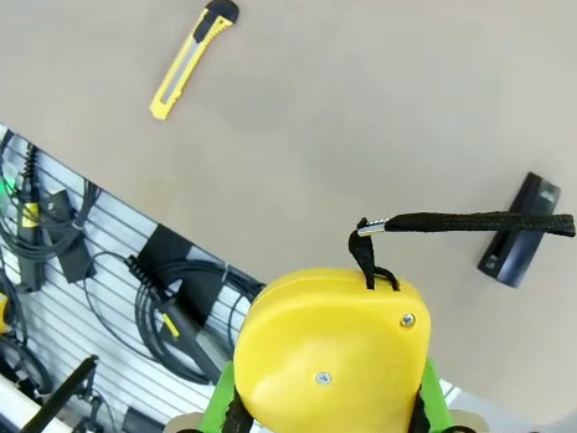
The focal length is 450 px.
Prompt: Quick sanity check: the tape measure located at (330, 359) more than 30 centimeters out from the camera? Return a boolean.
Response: False

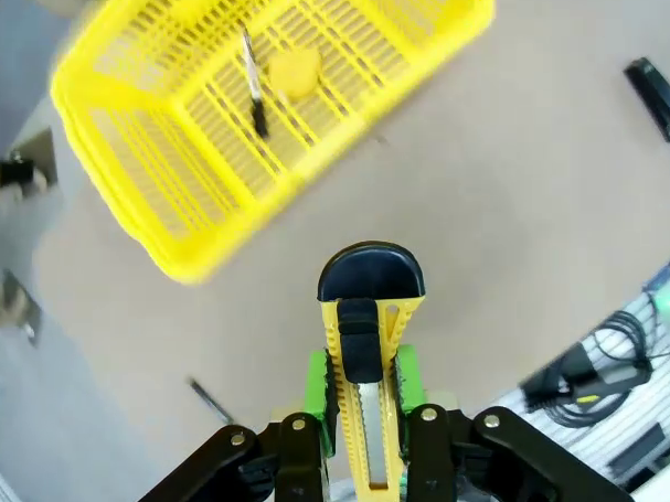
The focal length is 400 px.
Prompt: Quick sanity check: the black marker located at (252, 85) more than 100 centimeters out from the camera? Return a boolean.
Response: False

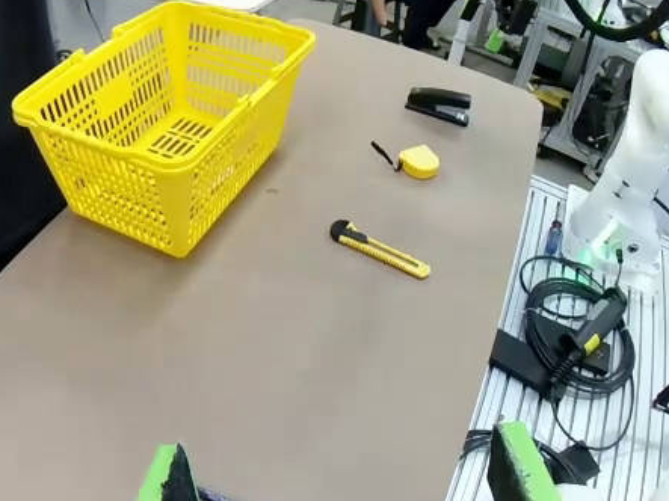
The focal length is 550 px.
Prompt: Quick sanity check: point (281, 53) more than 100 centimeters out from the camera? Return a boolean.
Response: False

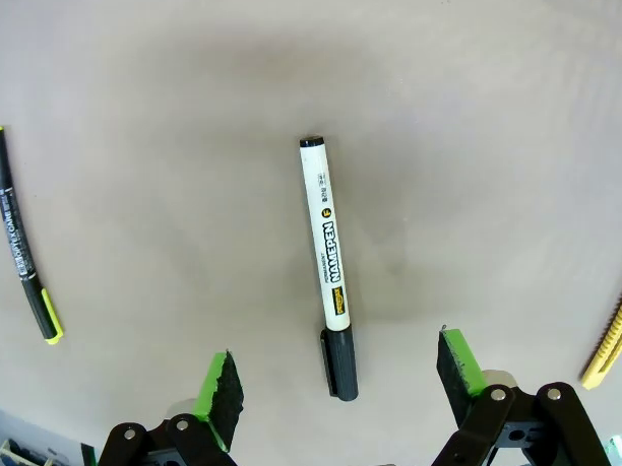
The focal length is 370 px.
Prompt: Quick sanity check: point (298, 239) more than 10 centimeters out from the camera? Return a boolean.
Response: True

